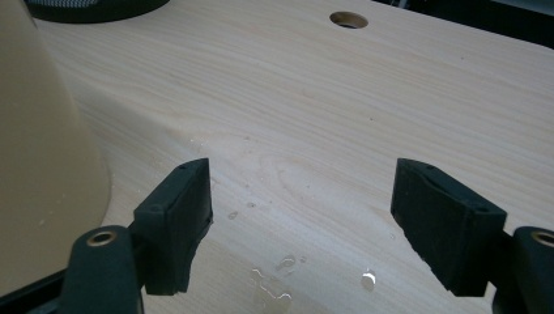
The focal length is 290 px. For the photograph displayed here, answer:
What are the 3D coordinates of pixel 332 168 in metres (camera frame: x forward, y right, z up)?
(0.202, 0.040, -0.008)

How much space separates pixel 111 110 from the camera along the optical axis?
0.23 m

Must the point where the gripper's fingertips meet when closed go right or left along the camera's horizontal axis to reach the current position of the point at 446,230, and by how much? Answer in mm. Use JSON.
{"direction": "right", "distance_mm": 35}

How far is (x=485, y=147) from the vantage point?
227 mm

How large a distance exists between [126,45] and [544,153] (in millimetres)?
390

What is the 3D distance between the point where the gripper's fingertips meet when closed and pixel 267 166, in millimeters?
88

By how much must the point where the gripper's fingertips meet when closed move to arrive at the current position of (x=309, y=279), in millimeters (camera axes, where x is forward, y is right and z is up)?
(39, 9, -59)

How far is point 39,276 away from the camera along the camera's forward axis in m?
0.13

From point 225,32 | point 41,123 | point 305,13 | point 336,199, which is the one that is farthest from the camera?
point 305,13

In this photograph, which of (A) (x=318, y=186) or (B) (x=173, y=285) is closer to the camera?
(B) (x=173, y=285)

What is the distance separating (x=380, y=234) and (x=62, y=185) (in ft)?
0.56

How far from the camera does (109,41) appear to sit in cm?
29.2

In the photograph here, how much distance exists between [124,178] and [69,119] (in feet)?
0.19

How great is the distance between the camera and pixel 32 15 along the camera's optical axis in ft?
1.03

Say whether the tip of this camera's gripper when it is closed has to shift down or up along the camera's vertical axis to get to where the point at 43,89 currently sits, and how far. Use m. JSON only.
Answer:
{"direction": "up", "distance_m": 0.035}

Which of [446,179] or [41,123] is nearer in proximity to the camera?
[446,179]

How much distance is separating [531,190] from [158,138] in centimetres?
27.1

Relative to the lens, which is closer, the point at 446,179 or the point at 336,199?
the point at 446,179

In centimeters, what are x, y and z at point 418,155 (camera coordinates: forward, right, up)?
(21.6, 10.9, 0.1)

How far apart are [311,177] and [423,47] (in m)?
0.24

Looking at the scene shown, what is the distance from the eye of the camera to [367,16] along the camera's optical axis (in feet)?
1.23

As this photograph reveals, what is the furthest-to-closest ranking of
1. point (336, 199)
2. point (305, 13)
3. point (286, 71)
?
point (305, 13) > point (286, 71) > point (336, 199)

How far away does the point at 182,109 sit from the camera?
0.760 ft

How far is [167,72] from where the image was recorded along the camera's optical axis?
26.3 centimetres

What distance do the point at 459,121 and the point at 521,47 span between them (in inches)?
7.88

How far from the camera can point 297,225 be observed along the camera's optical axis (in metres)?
0.17

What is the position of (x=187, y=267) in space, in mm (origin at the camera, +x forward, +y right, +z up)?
(76, -24, -30)
